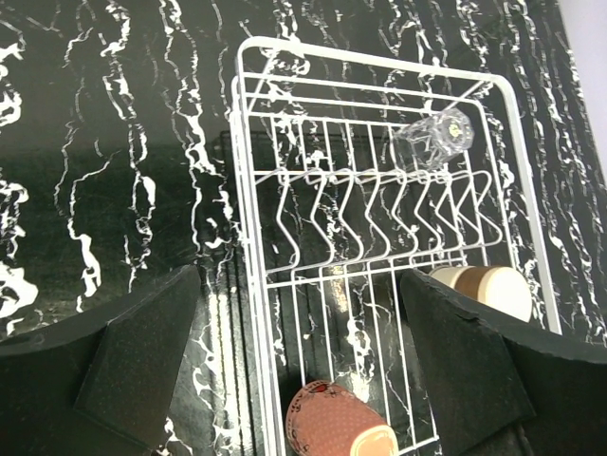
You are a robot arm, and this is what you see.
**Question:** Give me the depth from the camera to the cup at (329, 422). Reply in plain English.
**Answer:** Close to 285 mm.

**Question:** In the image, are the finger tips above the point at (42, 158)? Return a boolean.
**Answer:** False.

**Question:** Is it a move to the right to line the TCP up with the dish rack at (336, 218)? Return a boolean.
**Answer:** true

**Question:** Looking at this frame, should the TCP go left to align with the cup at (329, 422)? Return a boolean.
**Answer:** false

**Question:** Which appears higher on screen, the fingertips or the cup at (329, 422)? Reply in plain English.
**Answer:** In the image, the fingertips appear higher than the cup at (329, 422).

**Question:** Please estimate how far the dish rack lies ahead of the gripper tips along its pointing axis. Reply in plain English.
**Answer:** 200 mm ahead.

